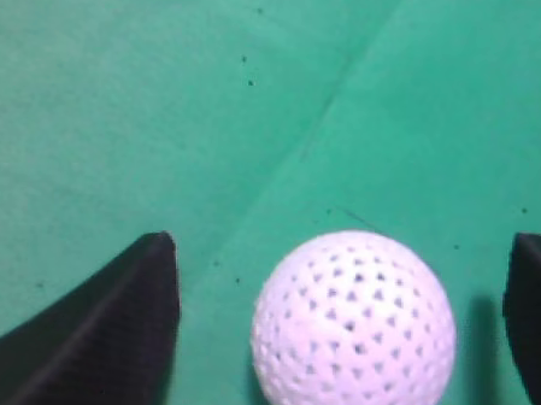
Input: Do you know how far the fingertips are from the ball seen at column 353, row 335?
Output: 2.0 cm
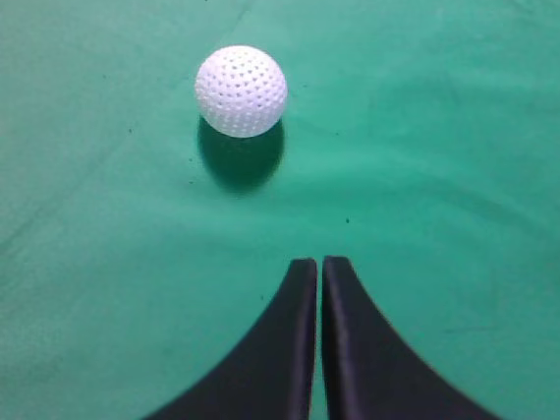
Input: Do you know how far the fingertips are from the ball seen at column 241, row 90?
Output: 10.1 cm
